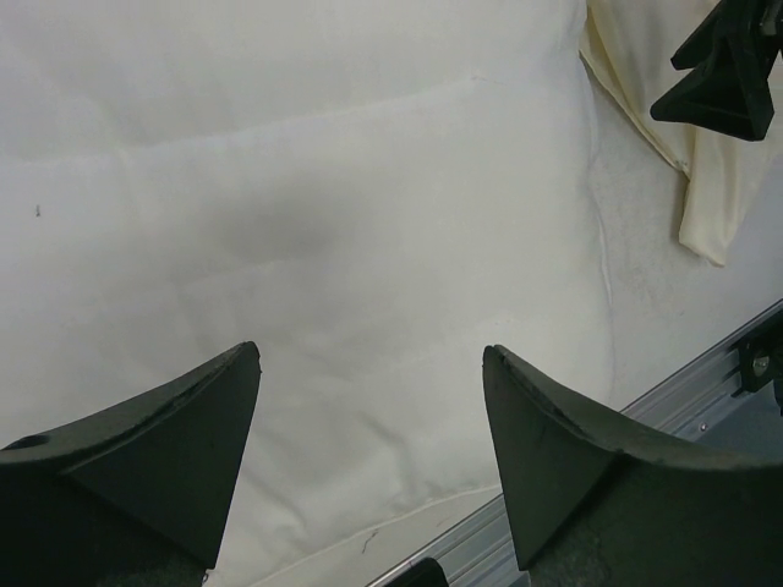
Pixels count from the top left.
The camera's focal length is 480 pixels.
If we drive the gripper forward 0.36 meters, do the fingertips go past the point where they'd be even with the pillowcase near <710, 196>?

yes

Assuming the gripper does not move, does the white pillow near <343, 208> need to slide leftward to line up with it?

no

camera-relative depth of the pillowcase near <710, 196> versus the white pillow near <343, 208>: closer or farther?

farther

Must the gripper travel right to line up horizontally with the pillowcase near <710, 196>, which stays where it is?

yes

